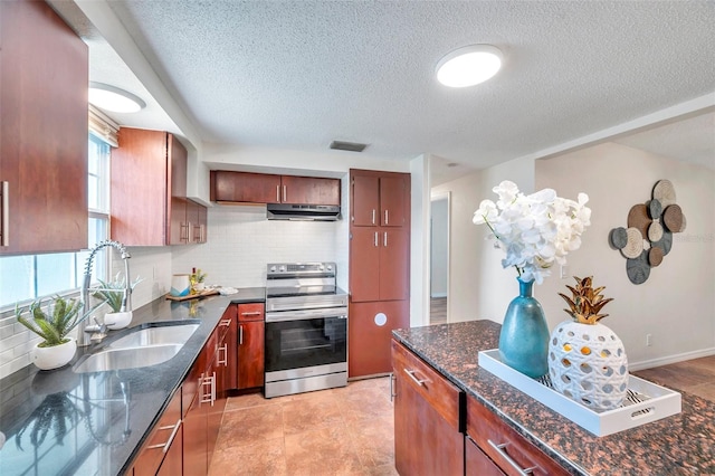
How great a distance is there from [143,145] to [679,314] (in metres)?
5.77

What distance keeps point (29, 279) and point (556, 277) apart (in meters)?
3.83

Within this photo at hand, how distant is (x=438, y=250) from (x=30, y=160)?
6.90 metres

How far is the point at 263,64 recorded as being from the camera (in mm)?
1435

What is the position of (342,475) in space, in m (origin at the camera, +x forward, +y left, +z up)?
(1.78, 0.09, -1.46)

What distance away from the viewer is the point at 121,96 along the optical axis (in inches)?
56.8

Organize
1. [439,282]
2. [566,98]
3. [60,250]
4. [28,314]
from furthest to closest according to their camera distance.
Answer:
1. [439,282]
2. [566,98]
3. [28,314]
4. [60,250]

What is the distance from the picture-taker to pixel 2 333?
3.73 ft

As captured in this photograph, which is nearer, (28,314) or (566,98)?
(28,314)

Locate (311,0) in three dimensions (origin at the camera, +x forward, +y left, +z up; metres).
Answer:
(1.05, 0.17, 0.86)

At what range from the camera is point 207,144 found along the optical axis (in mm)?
2604

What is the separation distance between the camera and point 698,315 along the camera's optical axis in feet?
11.8

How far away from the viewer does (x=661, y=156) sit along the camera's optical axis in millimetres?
3420

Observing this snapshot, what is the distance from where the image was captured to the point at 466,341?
1491mm

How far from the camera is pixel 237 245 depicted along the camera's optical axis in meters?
3.19

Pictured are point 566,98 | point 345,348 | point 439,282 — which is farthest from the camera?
point 439,282

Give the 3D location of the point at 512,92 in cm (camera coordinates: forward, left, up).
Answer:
(170, -91, 85)

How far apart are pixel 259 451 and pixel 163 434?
1248mm

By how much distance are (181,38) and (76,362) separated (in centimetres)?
151

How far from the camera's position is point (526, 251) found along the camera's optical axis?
1.02 metres

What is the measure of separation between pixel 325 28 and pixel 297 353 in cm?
252

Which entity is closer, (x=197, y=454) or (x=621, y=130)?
(x=197, y=454)

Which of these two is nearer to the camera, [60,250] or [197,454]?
[60,250]
